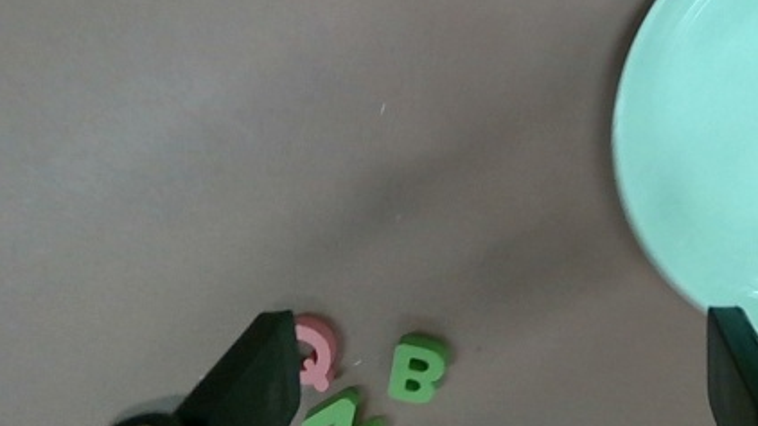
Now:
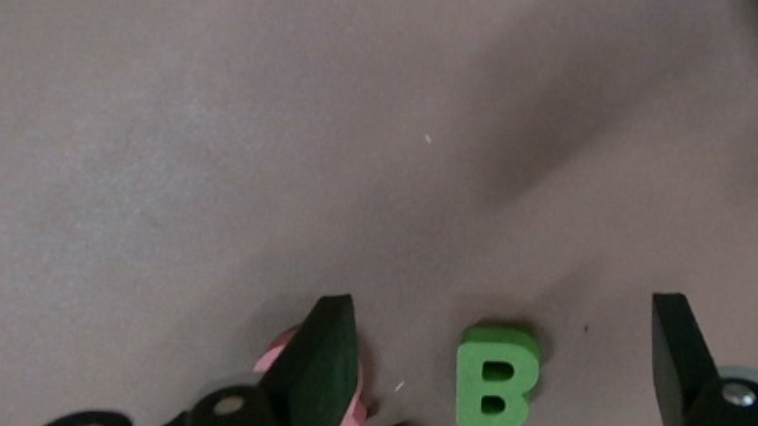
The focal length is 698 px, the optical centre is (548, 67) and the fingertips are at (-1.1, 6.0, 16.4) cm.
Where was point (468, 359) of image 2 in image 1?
[401, 354]
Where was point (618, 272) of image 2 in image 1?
[504, 319]
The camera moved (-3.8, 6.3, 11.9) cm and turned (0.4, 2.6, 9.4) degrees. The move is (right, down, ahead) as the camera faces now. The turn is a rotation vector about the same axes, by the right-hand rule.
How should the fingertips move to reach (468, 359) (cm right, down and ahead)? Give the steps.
Same point in image 1: (401, 354)
Lens distortion: small
With the camera's turn undone = (401, 354) rotated by (-0.4, -2.6, -9.4) degrees = (417, 385)
Disparity in x = 417 - 468 = -51 px
Pixels from centre = 417 - 548 = -131 px
Depth = (focal length · move right - pixels from centre · move ahead) / disparity = (698 · (-3.8) - (-131) · 11.9) / (-51) = (-2652.4 - (-1558.9)) / (-51) = -1093.5 / (-51) = 21.4 cm
Right of the camera = (x - centre x) · depth / focal length = (468 - 548) · 21.4 / 698 = -2.5 cm
Down from the camera = (y - centre y) · depth / focal length = (359 - 67) · 21.4 / 698 = 9.0 cm
From the fingertips = (right, down, depth) - fingertips = (-2.5, 9.0, 21.4) - (-1.1, 6.0, 16.4) = (-1.4, 3.0, 5.0) cm
Would closing now pinch that exact spot? no
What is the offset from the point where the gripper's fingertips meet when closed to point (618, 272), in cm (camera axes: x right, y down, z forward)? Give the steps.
Same point in image 1: (504, 319)
Lens distortion: small
With the camera's turn undone = (504, 319) rotated by (-0.4, -2.6, -9.4) degrees = (515, 332)
Disparity in x = 515 - 618 = -103 px
Pixels from centre = 515 - 548 = -33 px
Depth = (focal length · move right - pixels from centre · move ahead) / disparity = (698 · (-3.8) - (-33) · 11.9) / (-103) = (-2652.4 - (-392.7)) / (-103) = -2259.7 / (-103) = 21.9 cm
Right of the camera = (x - centre x) · depth / focal length = (618 - 548) · 21.9 / 698 = 2.2 cm
Down from the camera = (y - centre y) · depth / focal length = (272 - 67) · 21.9 / 698 = 6.4 cm
From the fingertips = (right, down, depth) - fingertips = (2.2, 6.4, 21.9) - (-1.1, 6.0, 16.4) = (3.3, 0.4, 5.5) cm
Would closing now pinch that exact spot? no
